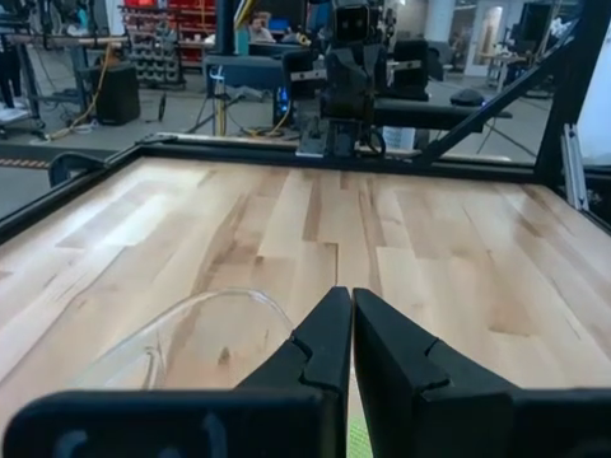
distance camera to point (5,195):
2043 mm
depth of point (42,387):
235 mm
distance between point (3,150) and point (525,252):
3001 mm
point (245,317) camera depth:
289 mm
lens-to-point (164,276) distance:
325 mm
